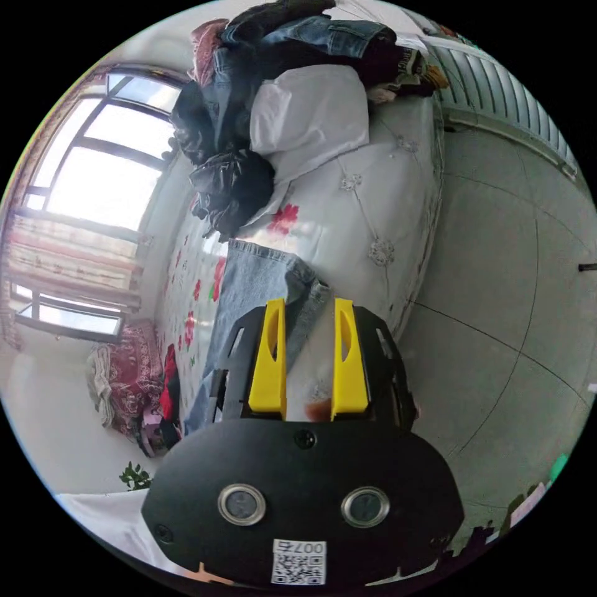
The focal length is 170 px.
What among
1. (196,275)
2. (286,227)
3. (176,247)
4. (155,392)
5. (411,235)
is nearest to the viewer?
(411,235)

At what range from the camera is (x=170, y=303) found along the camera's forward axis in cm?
94.1

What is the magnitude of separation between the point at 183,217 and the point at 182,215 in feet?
0.267

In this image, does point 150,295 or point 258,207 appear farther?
point 150,295

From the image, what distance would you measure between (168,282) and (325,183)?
1.390 metres

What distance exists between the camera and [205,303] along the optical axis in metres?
0.471

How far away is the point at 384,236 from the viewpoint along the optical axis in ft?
0.573

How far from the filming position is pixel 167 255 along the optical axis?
4.408ft

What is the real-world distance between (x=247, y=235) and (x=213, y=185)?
0.489ft

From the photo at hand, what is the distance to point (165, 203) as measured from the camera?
1.122m

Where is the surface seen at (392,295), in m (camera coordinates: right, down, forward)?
(0.106, -0.010, 0.184)

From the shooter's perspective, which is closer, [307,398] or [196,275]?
[307,398]

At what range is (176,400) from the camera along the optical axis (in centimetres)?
63.3

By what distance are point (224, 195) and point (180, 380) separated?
746mm

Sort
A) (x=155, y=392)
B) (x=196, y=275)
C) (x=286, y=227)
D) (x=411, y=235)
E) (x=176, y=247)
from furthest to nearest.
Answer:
1. (x=176, y=247)
2. (x=155, y=392)
3. (x=196, y=275)
4. (x=286, y=227)
5. (x=411, y=235)

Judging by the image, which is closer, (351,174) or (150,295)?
(351,174)

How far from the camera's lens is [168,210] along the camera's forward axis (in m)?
1.175

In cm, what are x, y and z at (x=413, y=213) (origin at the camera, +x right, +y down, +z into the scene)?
(14.1, -11.2, 17.2)

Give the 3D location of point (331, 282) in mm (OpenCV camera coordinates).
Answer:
(37, -26, 205)

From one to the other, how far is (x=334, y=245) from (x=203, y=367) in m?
0.468

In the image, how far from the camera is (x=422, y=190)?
0.552 ft

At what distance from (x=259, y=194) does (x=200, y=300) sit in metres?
0.376

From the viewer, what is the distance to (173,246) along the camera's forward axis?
4.203 ft
